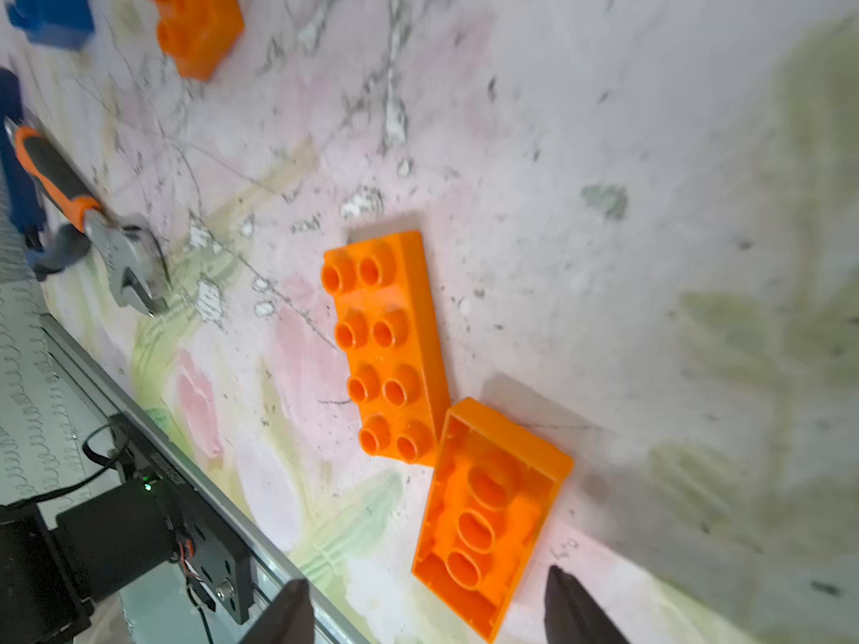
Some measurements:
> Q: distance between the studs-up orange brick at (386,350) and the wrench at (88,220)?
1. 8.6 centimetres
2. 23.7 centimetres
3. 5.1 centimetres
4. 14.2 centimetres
2
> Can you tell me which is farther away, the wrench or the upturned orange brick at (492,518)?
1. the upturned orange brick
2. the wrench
2
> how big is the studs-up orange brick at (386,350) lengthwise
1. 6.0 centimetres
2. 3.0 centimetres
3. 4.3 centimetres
1
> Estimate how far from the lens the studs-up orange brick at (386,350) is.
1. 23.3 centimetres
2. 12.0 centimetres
2
